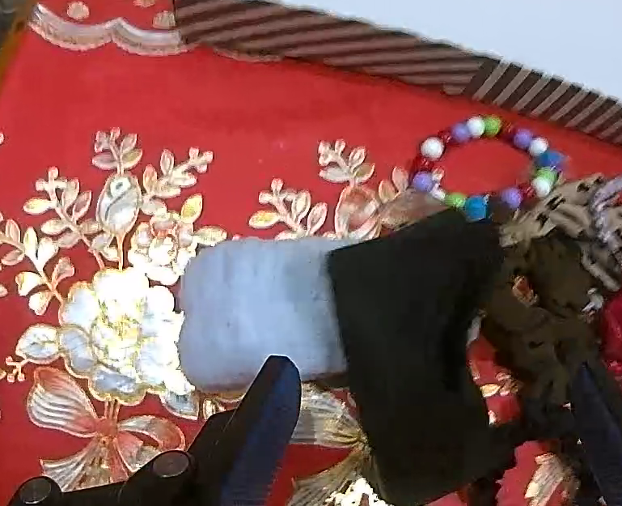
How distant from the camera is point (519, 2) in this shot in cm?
26.3

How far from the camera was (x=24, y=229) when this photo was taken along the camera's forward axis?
190 millimetres

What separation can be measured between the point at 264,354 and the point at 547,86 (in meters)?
0.175

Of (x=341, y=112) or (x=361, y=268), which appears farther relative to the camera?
(x=341, y=112)

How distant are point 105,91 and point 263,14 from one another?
0.082 metres

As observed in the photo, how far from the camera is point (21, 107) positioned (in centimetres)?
19.9

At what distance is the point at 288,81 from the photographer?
0.227 m

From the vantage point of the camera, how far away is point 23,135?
197mm

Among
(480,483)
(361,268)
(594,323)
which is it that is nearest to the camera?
(361,268)

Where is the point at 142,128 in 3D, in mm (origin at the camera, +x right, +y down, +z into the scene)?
(-78, -54, 212)

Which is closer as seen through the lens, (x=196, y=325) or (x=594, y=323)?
(x=196, y=325)

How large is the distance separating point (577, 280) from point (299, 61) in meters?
0.165

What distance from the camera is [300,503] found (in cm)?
17.4

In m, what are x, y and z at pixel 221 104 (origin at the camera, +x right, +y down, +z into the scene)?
(-0.043, -0.067, 0.220)

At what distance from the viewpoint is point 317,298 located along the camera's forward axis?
15.9 centimetres

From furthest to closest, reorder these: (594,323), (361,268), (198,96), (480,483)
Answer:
1. (198,96)
2. (594,323)
3. (480,483)
4. (361,268)

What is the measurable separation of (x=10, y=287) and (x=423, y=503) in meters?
0.183

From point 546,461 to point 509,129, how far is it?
0.158 meters

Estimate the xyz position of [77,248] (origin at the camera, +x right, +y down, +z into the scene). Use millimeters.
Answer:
(-99, -2, 194)

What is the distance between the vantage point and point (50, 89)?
0.207 metres

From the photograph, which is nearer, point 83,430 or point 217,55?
point 83,430

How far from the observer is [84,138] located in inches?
8.14

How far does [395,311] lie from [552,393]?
0.292 ft
